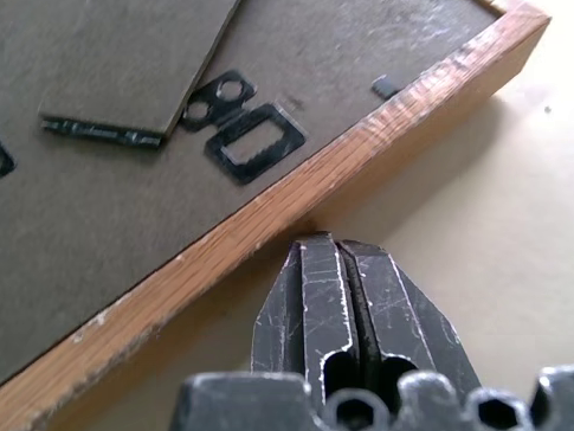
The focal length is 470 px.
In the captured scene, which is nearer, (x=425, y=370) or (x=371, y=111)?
(x=425, y=370)

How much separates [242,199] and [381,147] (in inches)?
1.33

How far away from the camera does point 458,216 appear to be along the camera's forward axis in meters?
0.13

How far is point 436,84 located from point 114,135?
0.08 m

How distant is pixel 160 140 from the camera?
0.11 meters

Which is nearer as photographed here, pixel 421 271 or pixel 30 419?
pixel 30 419

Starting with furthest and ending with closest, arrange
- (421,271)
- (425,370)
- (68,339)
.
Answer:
(421,271), (68,339), (425,370)

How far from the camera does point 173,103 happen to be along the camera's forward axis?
0.11 meters

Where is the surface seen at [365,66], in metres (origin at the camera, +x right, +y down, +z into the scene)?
(0.020, -0.037, 0.118)

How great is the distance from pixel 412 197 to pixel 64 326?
9.2 centimetres

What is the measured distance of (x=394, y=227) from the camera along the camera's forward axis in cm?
12.6

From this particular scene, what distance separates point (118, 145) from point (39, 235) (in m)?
0.03

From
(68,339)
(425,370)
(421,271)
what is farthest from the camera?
(421,271)

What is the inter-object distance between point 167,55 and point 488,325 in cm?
10.3

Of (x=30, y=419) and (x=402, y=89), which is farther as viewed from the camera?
(x=402, y=89)

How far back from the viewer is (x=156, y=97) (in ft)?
0.37

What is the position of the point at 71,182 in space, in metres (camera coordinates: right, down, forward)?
(-0.047, -0.007, 0.104)

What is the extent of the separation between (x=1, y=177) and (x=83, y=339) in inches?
1.78

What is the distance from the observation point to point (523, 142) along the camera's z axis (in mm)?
137

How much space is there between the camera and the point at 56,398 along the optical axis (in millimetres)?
79

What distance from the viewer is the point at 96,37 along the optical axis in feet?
0.40

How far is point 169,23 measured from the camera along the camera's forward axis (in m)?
0.12

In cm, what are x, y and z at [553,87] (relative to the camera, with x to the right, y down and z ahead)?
(8.5, -4.1, 14.7)
